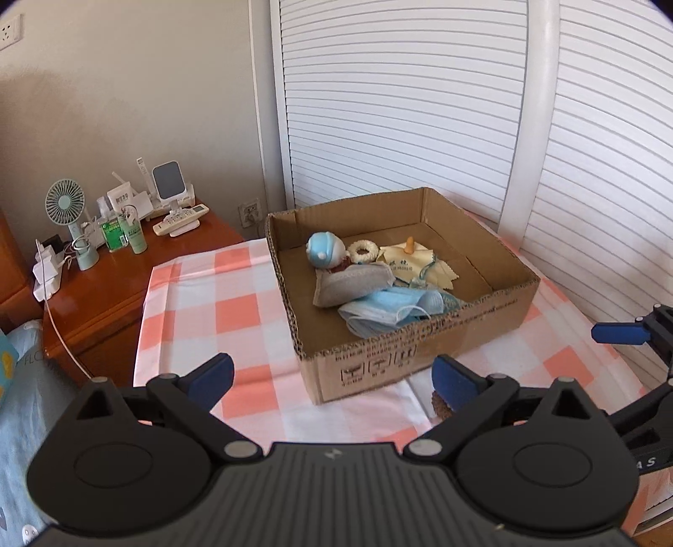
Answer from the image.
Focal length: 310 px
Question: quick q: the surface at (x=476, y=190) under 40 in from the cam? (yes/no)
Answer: yes

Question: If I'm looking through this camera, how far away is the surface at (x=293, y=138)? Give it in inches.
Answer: approximately 35 in

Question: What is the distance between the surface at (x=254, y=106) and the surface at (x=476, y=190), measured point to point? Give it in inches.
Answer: approximately 28 in

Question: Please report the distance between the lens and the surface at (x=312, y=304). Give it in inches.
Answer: approximately 14 in

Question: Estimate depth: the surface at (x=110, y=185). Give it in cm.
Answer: approximately 68 cm

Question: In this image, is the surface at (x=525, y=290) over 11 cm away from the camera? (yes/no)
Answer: yes

